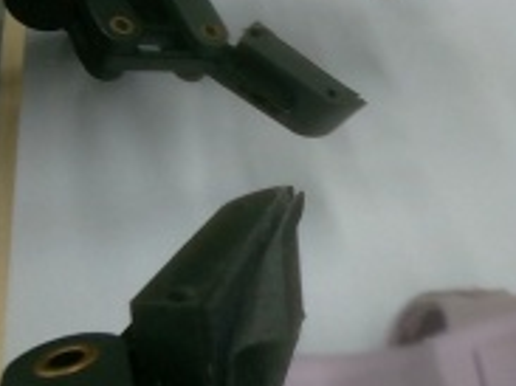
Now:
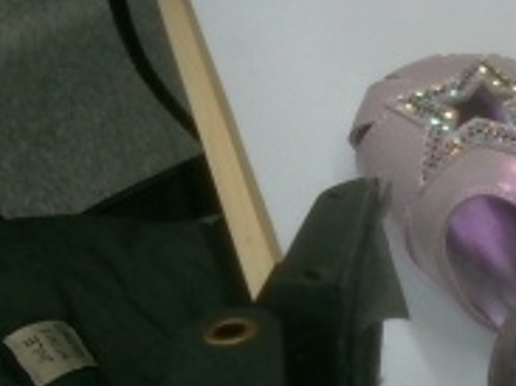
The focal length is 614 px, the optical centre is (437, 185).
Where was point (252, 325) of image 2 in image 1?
on the gripper
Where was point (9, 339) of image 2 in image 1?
out of view
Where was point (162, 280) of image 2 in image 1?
out of view
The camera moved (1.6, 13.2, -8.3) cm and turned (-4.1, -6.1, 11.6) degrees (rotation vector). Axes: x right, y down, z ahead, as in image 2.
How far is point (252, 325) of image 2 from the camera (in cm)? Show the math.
Match in image 1: it moves with the camera, so can't triangulate
Depth ≈ 6.8 cm
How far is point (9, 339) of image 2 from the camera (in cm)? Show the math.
Match in image 1: out of view, so can't triangulate
Depth ≈ 27.9 cm
